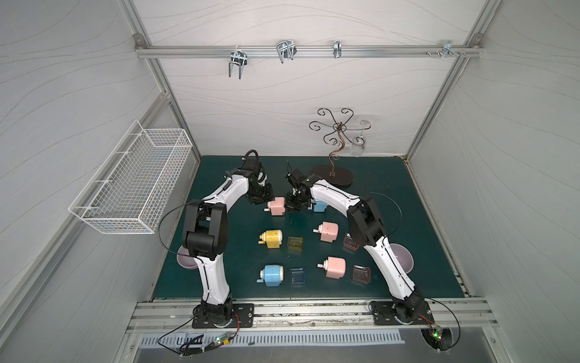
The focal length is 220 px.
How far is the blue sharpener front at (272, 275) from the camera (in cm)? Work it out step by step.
Opposite edges: (259, 275), (284, 275)
True size ≈ 8.4 cm
Size in the image = 284 - 259 = 25 px
Depth = focal length · true size / size in the image = 220 · 8.4 / 25 = 73.9 cm
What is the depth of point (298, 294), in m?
0.80
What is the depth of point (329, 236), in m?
0.88
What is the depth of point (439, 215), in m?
1.03
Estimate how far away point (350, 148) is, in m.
1.03
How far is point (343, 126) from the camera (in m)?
0.92
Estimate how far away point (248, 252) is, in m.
0.90
